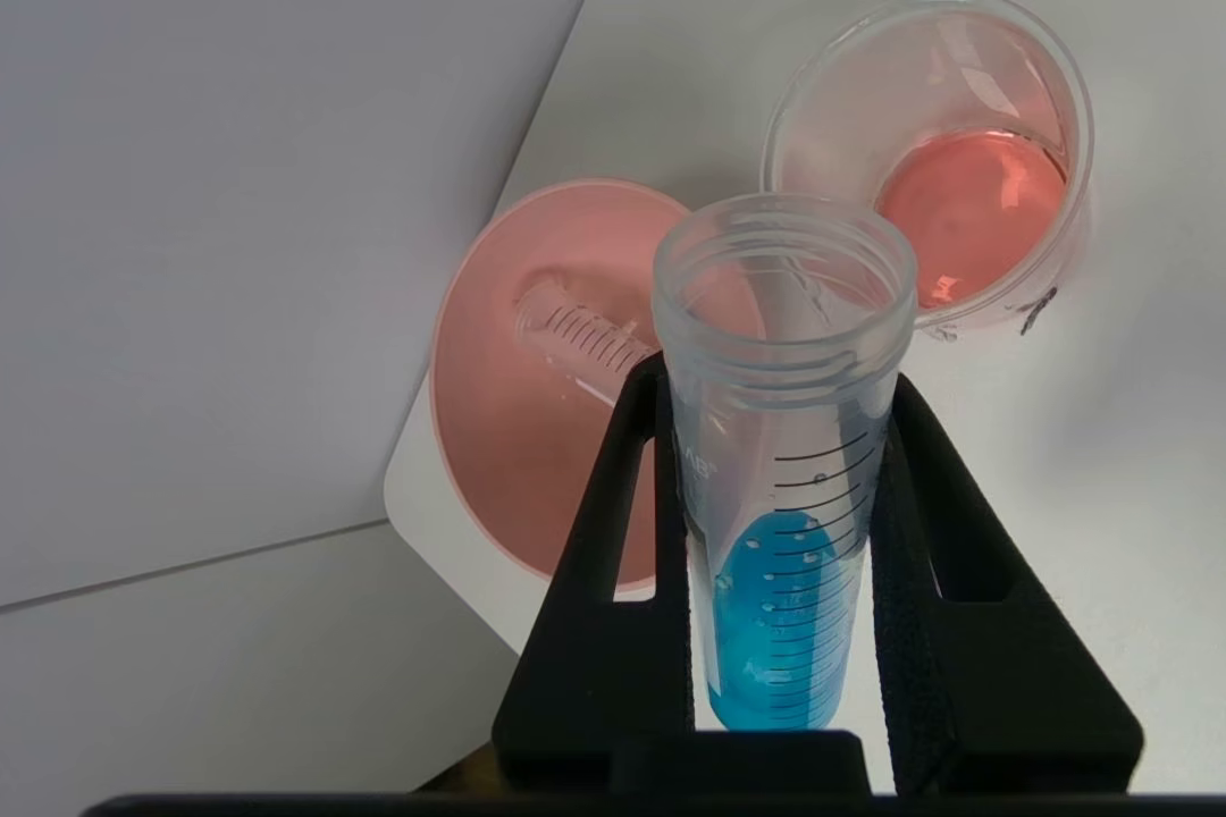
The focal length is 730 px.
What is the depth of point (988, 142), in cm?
27.1
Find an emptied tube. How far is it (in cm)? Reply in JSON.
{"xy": [588, 347], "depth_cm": 29.4}
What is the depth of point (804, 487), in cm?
10.4
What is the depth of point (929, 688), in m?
0.073
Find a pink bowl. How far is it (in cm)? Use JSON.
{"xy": [517, 421], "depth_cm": 32.6}
